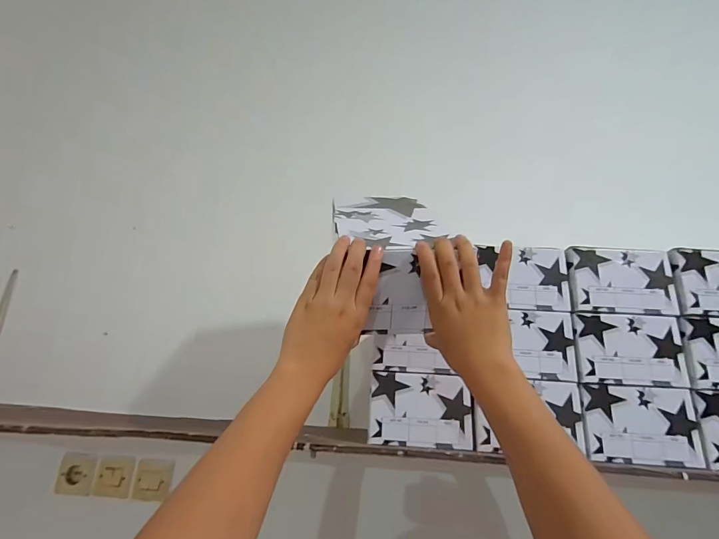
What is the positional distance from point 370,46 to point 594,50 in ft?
2.886

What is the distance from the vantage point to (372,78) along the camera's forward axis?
5.081 ft

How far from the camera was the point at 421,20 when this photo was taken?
1.431 metres

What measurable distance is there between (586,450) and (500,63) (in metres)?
1.626

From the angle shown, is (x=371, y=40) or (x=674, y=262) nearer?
(x=674, y=262)

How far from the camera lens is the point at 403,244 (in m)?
0.401

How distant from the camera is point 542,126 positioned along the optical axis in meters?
1.714

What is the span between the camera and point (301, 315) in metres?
0.357

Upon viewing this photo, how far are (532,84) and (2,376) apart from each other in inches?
81.94

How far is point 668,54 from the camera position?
4.438ft

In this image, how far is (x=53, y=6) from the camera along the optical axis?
4.372 feet

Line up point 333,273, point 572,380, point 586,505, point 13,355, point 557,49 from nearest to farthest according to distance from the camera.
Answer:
point 586,505
point 333,273
point 572,380
point 13,355
point 557,49

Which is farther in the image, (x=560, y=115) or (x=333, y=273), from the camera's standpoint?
(x=560, y=115)

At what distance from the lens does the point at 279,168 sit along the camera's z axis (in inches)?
52.91

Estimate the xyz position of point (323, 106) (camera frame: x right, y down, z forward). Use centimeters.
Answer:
(-14.6, -66.8, 154.2)

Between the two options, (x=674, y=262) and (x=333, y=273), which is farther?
(x=674, y=262)

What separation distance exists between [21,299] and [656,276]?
1.365 metres

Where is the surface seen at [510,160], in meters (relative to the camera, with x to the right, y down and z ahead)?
(0.743, -0.534, 1.843)

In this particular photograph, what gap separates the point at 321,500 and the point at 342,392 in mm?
218

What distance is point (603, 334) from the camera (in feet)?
1.814

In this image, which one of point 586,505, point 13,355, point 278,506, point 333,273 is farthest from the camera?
point 13,355

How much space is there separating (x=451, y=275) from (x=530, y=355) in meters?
0.267

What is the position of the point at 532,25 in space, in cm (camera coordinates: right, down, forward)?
(70.0, -98.9, 152.3)
